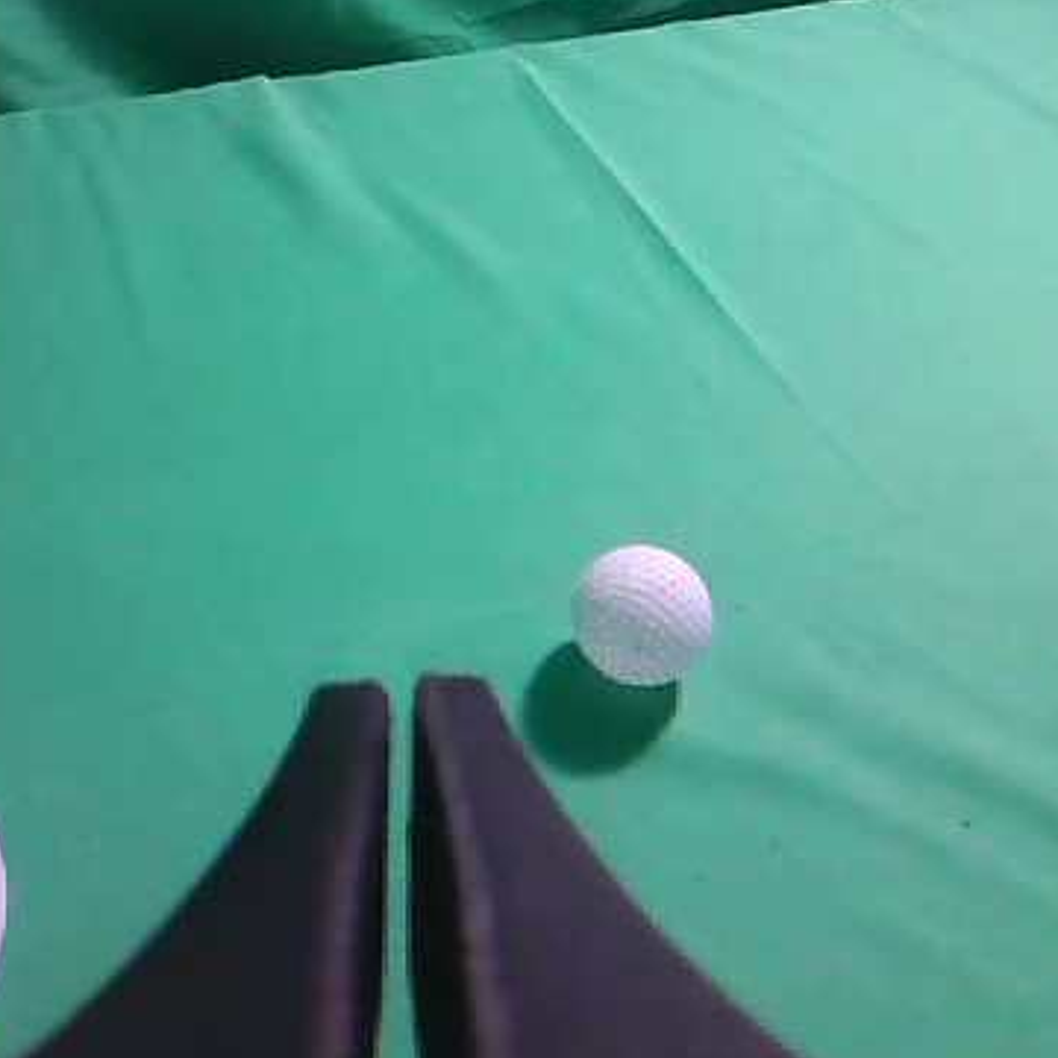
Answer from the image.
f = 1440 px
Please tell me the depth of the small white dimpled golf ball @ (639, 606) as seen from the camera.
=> Somewhere near 40 centimeters.
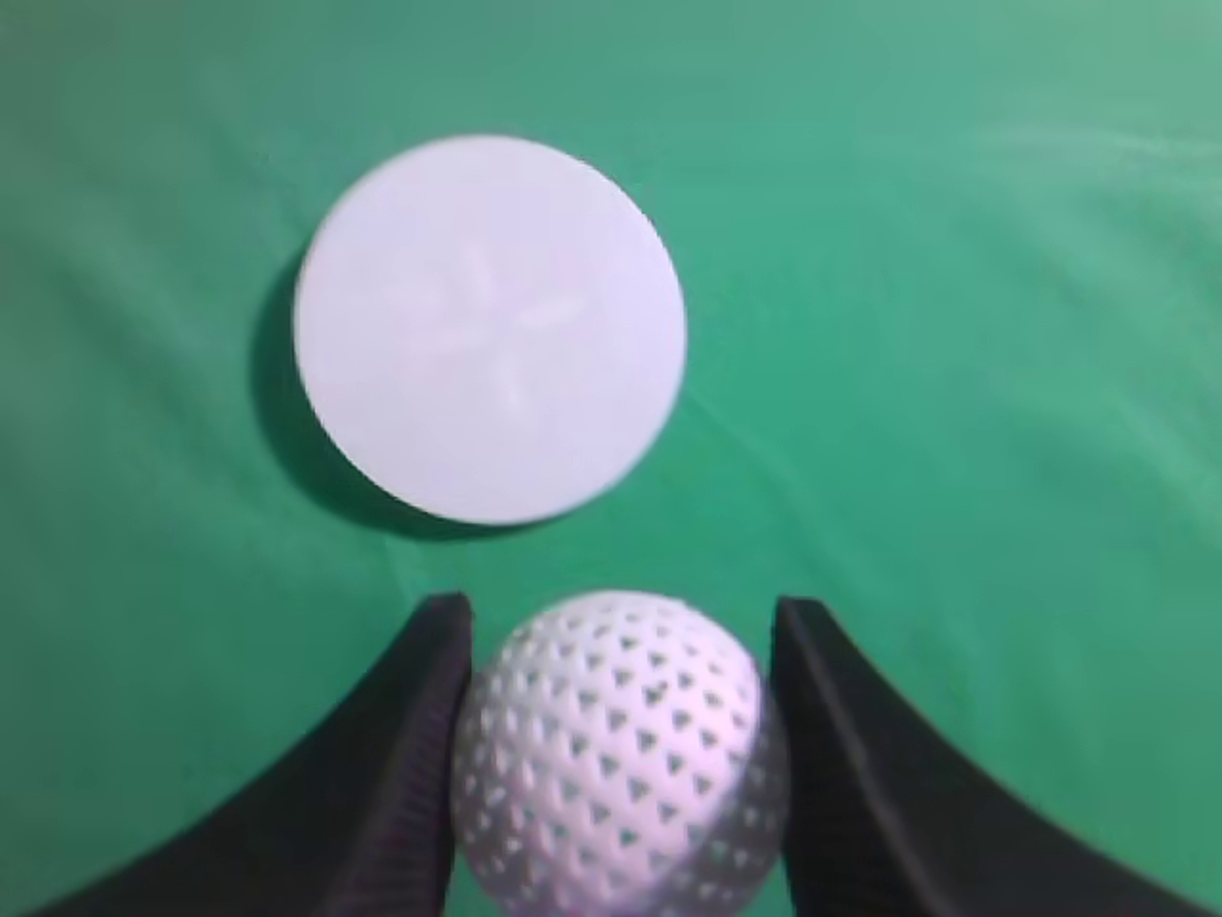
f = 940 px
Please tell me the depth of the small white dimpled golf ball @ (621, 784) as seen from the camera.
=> Somewhere near 9 centimeters.
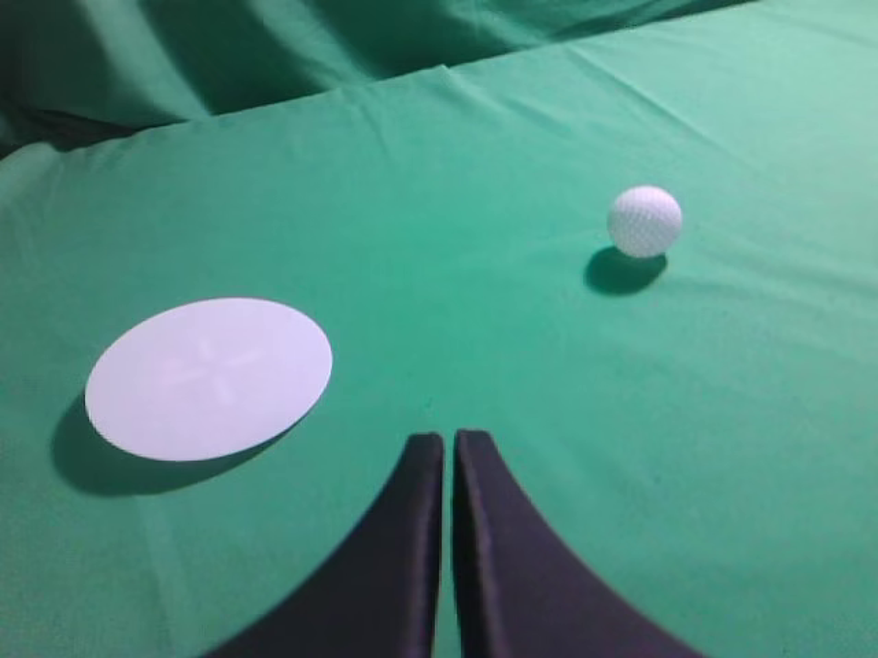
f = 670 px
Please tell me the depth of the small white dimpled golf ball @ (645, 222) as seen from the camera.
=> Somewhere near 36 centimeters.
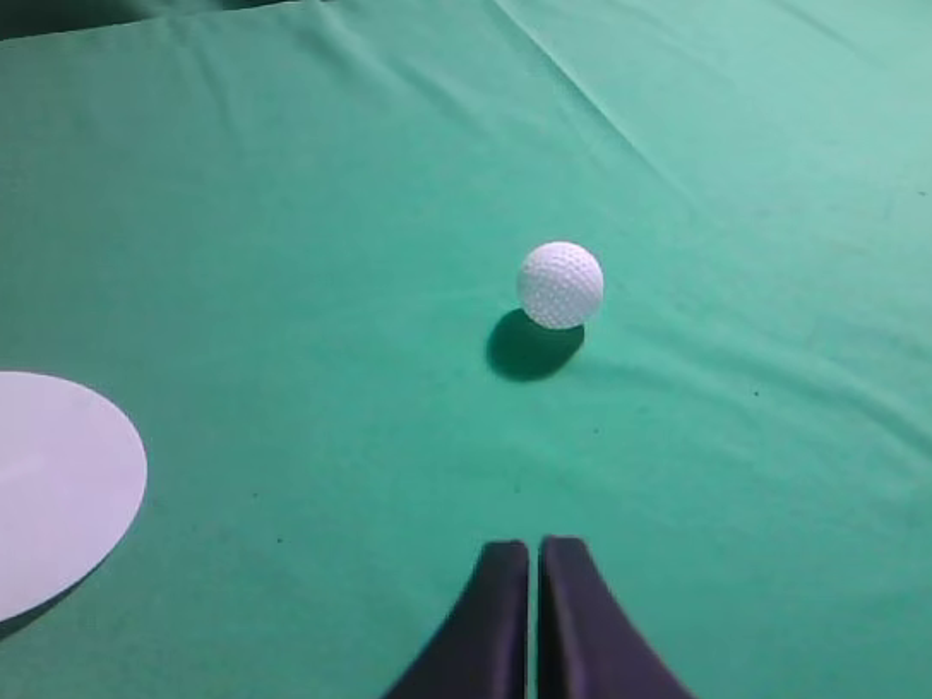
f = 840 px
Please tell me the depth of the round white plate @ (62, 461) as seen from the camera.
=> Somewhere near 33 centimeters.
